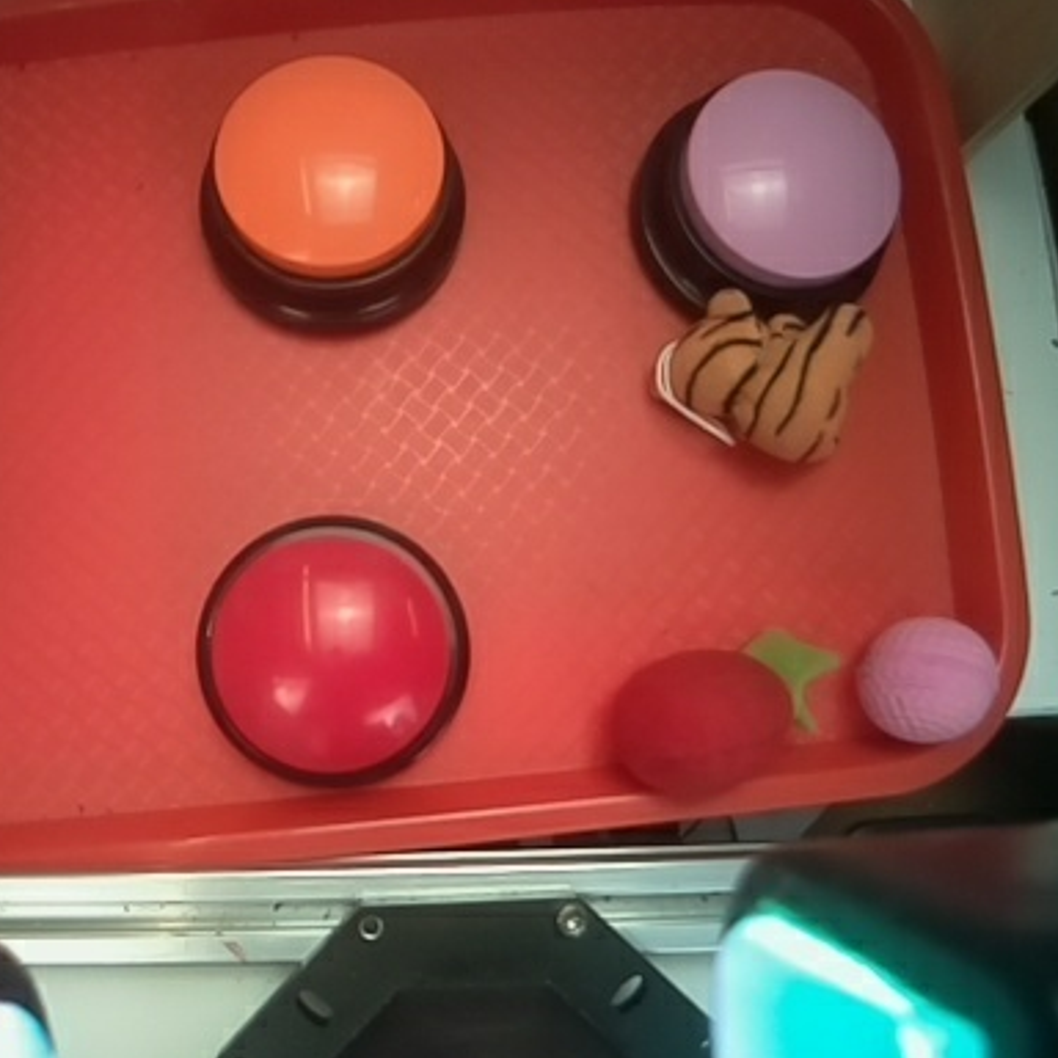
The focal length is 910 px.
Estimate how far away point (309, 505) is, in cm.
31.0
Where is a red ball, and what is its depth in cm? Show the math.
Position in the image: (698, 723)
Opposite edges: (607, 725), (792, 725)
Size in pixels = 792 − 607 = 185 px
Actual size ≈ 5.6 cm
Depth = focal length × actual size ÷ size in pixels = 910 × 5.6 ÷ 185 = 27.5 cm
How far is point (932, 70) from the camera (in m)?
0.31
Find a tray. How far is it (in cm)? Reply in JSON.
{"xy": [4, 409], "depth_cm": 31.0}
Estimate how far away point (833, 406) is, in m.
0.28
